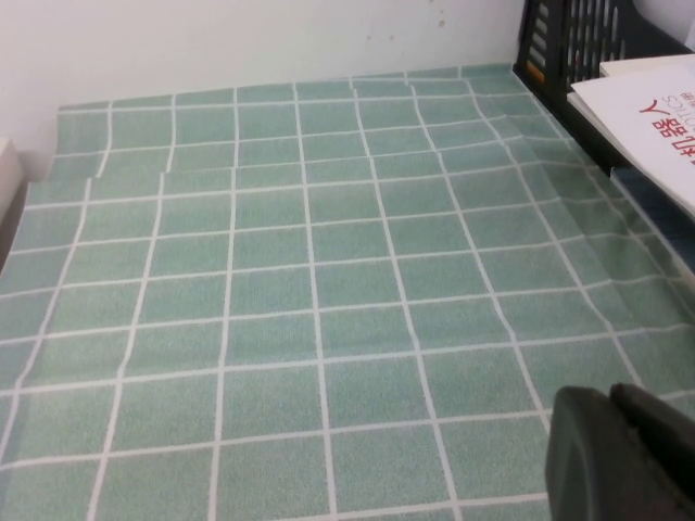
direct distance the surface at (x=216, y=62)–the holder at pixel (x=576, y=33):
29.9cm
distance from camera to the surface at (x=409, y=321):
36.6cm
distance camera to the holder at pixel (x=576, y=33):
50.4cm
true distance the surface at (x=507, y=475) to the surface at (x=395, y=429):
5.4cm
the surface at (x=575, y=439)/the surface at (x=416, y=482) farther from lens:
the surface at (x=416, y=482)
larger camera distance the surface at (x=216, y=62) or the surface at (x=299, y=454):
the surface at (x=216, y=62)
